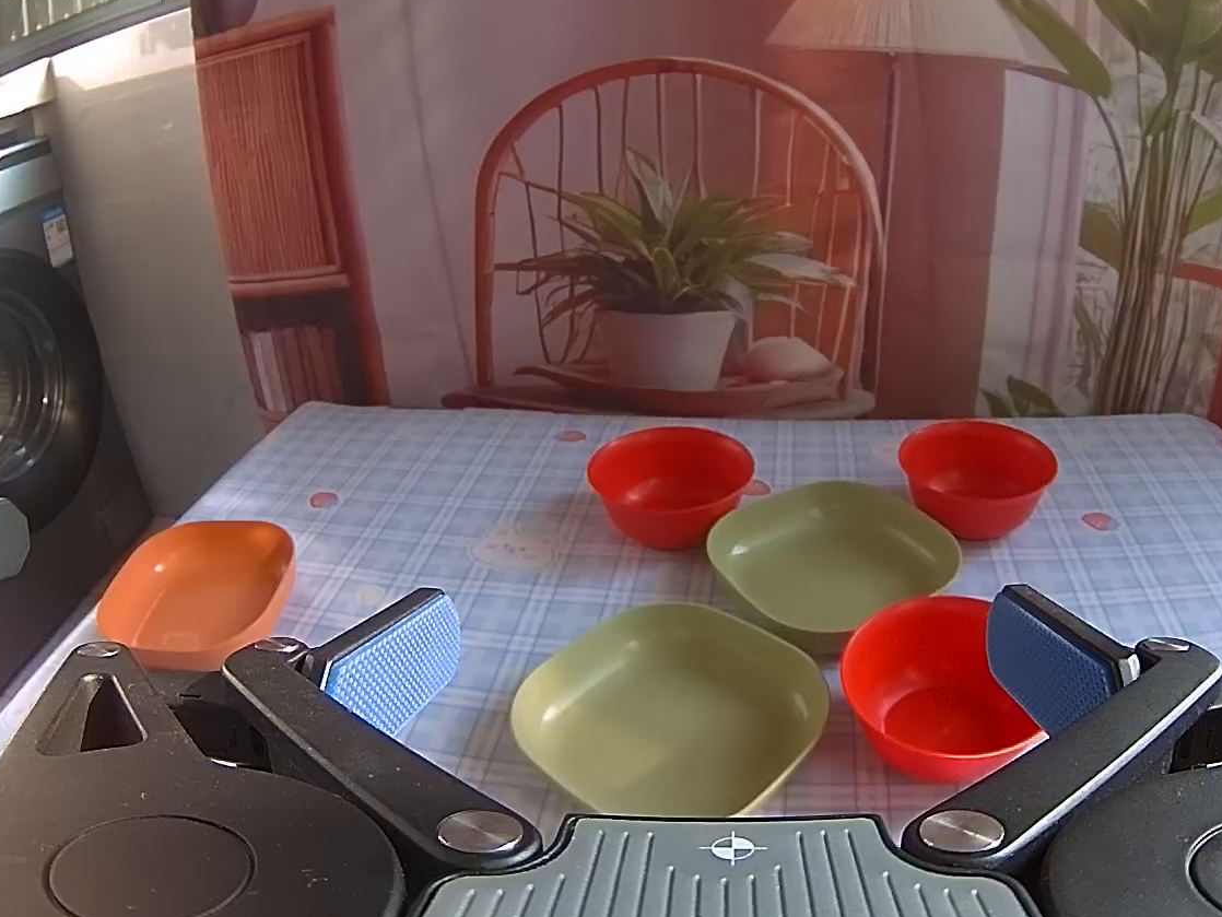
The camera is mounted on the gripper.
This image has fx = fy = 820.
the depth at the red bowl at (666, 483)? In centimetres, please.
It's 61.4 centimetres away.

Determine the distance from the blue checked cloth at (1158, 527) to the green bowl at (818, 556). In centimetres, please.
Looks like 26.9 centimetres.

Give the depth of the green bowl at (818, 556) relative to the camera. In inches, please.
21.3 inches, roughly.

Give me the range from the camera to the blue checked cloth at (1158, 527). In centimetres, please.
Around 55.9 centimetres.

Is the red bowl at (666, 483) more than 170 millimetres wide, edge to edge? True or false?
False

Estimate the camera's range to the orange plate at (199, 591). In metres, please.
About 0.497 metres.

